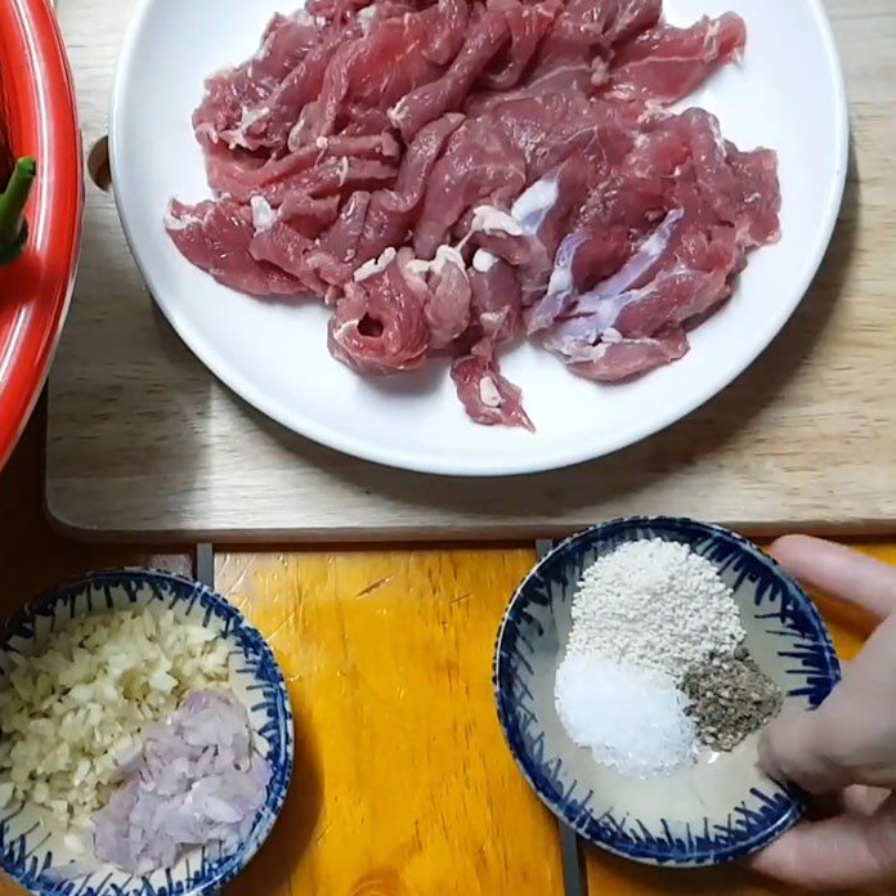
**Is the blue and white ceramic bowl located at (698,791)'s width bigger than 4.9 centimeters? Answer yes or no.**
yes

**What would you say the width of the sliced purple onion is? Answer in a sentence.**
From the image, the width of the sliced purple onion is estimated at 3.8 centimeters.

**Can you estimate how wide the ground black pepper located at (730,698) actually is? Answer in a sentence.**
The span of the ground black pepper located at (730,698) from edge to edge is 2.8 centimeters.

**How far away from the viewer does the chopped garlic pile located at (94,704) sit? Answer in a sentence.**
The depth of the chopped garlic pile located at (94,704) is 56.5 centimeters.

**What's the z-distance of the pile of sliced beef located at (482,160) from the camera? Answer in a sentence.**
The estimated depth of the pile of sliced beef located at (482,160) from the camera is 59.6 centimeters.

